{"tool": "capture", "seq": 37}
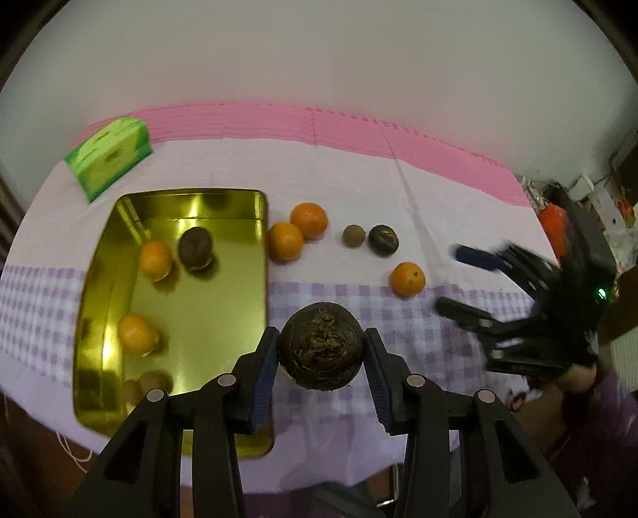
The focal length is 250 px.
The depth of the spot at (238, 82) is 35.8 centimeters.
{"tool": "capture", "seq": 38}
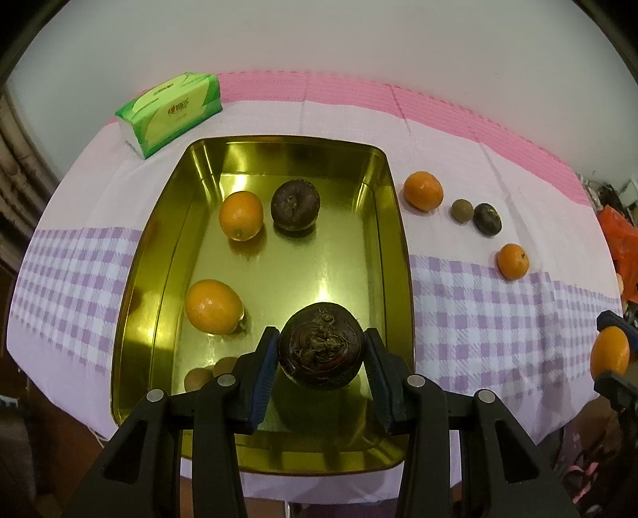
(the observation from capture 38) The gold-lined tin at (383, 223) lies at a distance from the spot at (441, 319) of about 9.2 centimeters.
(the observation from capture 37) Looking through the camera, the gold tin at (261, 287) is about 23.5 centimeters away.
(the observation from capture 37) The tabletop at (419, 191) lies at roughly 36.6 centimeters from the camera.
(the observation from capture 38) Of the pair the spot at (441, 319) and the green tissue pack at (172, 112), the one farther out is the green tissue pack at (172, 112).
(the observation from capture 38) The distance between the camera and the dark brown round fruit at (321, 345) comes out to 10.0 centimeters.
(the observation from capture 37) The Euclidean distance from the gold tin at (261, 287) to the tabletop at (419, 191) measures 29.5 centimeters.
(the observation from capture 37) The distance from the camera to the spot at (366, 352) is 10.5 centimeters.
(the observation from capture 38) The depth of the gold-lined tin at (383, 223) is 19.3 centimeters.
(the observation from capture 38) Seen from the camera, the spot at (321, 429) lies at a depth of 14.0 centimeters.
